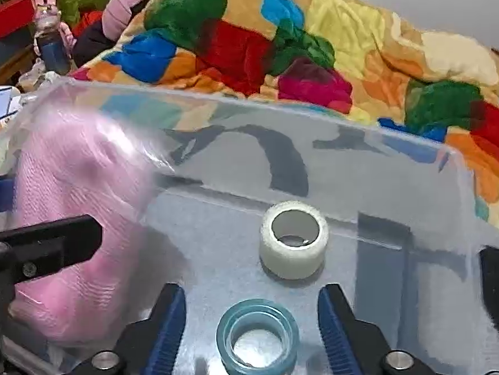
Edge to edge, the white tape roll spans 35 mm.
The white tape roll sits 192 mm from the camera.
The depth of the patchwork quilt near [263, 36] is 592 mm.
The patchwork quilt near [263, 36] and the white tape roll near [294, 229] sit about 520 mm from each other.
